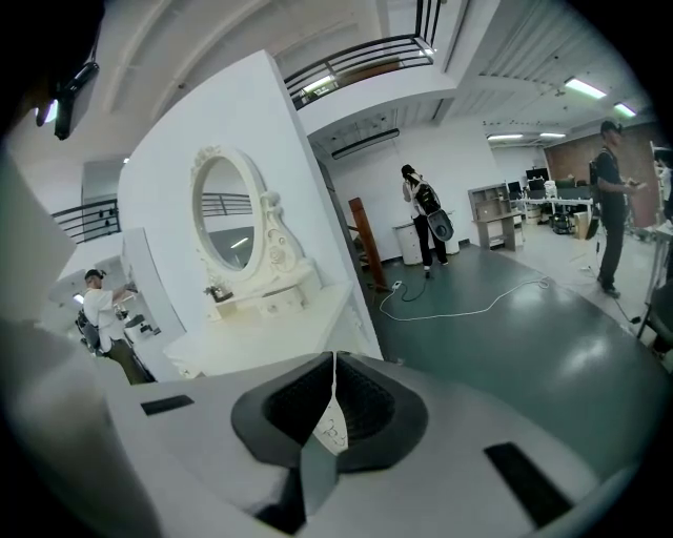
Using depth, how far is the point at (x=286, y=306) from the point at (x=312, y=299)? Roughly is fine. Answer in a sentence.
A straight line from the point at (x=286, y=306) to the point at (x=312, y=299) would be 97 mm long.
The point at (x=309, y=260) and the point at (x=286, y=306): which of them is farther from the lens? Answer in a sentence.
Given the point at (x=309, y=260) and the point at (x=286, y=306), the farther one from the lens is the point at (x=309, y=260).
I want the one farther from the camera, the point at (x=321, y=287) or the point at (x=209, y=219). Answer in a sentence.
Between the point at (x=321, y=287) and the point at (x=209, y=219), the greater distance from the camera belongs to the point at (x=209, y=219).
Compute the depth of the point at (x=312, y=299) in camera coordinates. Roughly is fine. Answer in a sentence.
In this image, the depth of the point at (x=312, y=299) is roughly 527 mm.
